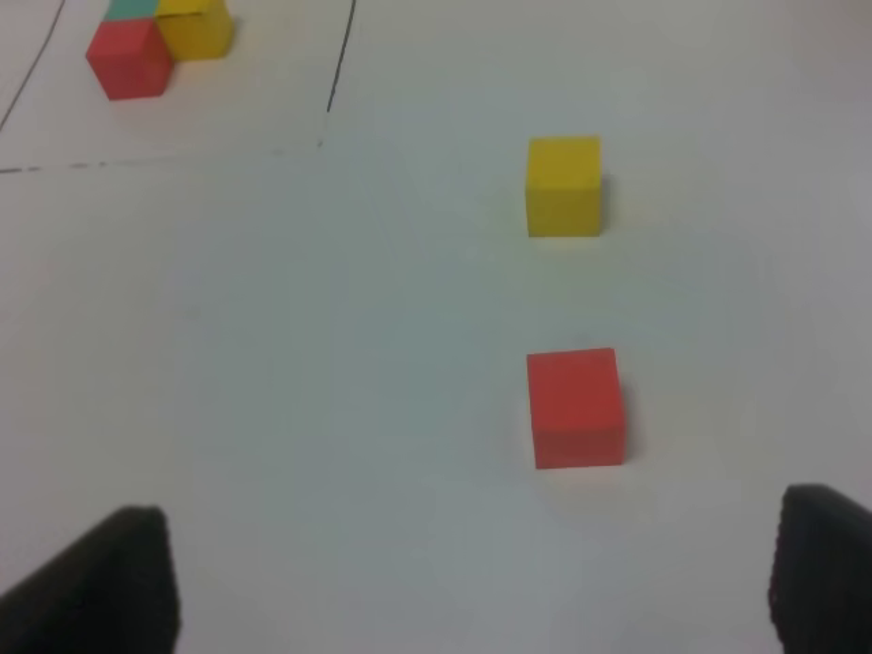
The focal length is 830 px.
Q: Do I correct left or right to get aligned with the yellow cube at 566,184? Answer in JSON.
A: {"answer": "right"}
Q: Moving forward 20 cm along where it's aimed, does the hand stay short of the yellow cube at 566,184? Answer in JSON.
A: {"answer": true}
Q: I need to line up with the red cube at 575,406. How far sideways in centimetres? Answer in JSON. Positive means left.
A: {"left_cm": -6}
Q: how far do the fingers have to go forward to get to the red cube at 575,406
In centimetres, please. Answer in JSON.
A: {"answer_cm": 22}
